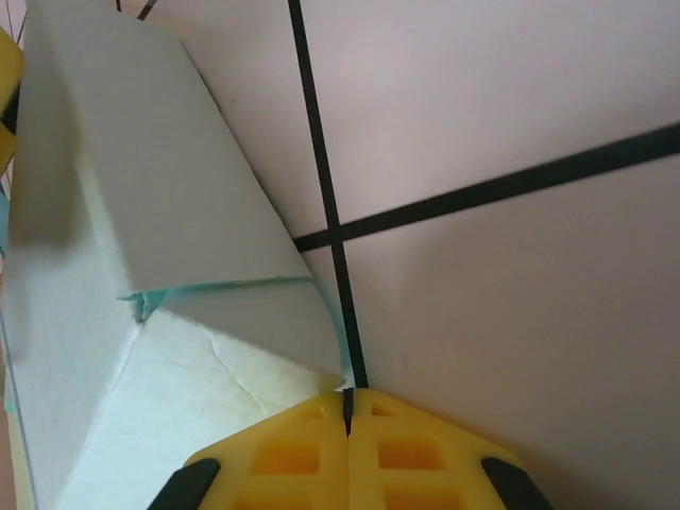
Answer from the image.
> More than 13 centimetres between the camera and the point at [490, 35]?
no
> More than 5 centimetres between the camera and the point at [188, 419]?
yes
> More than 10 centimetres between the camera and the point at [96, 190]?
no
